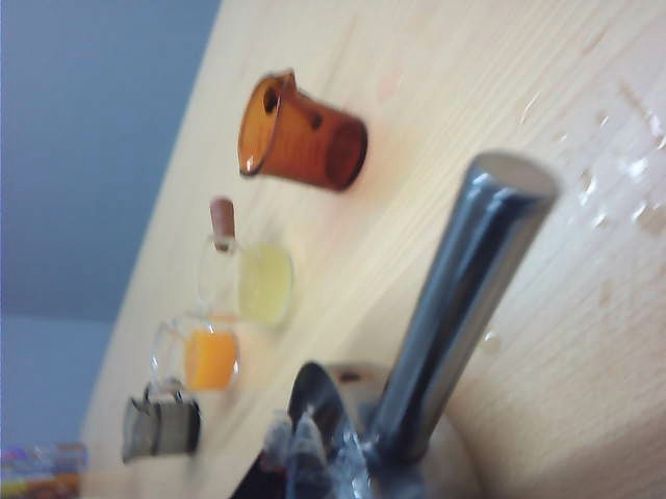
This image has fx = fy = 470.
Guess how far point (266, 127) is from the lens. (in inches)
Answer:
11.5 in.
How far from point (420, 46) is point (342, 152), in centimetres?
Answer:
7.0 cm.
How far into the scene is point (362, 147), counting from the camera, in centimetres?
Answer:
28.3 cm.
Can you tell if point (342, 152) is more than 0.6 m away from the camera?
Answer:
No.
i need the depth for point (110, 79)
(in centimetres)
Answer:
158.3 cm.
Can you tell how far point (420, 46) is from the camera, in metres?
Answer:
0.255 m.
